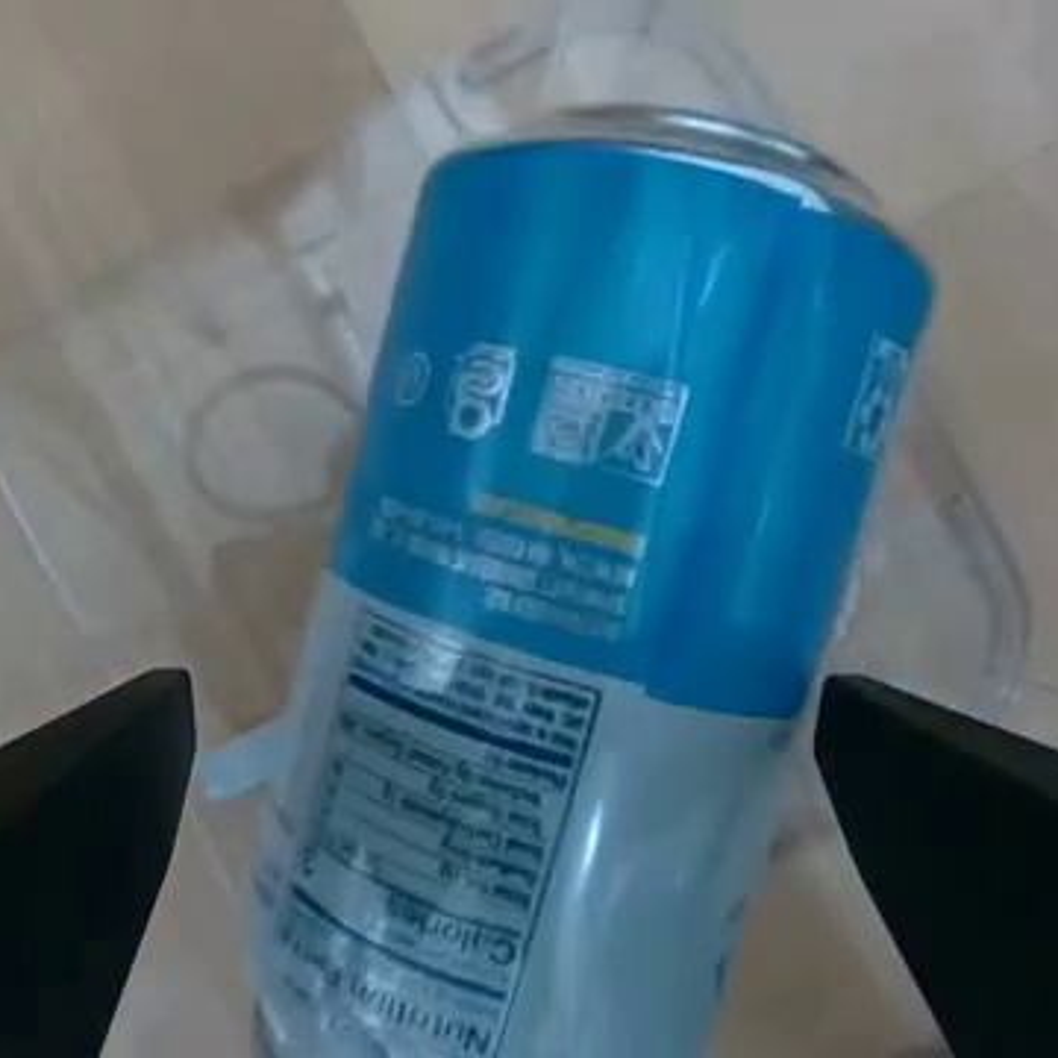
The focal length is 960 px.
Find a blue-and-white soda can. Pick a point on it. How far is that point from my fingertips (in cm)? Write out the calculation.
Where the fingertips would meet: pixel (516, 695), depth ≈ 10.9 cm
Blue-and-white soda can: pixel (621, 501), depth ≈ 8.8 cm
Ahead = object depth − fingertip depth = 8.8 − 10.9 = -2.1 cm
Right of the fingertips ≈ 0.8 cm
Down from the fingertips ≈ -2.1 cm
Distance = √(ahead² + right² + down²) = √((-2.1)² + 0.8² + (-2.1)²) = 3.1 cm
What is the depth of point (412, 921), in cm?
9.4
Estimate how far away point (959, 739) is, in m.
0.09
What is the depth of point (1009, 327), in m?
0.16
